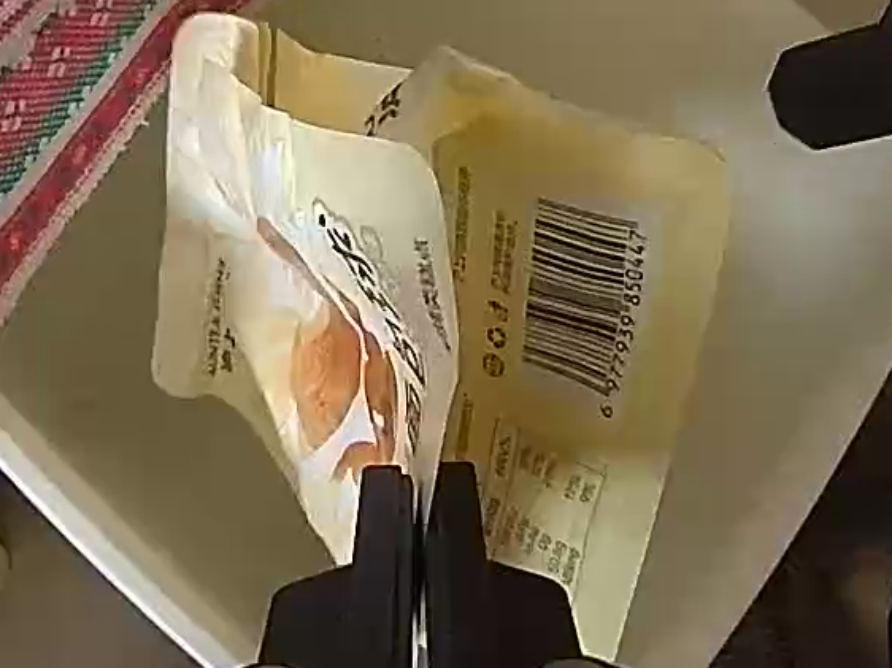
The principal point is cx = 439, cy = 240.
Query: Write the position of the barcode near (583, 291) relative to the camera as x, y, z, in centimeters, using the axes x right, y down, z forward.
Result: (2.4, 0.6, 14.2)
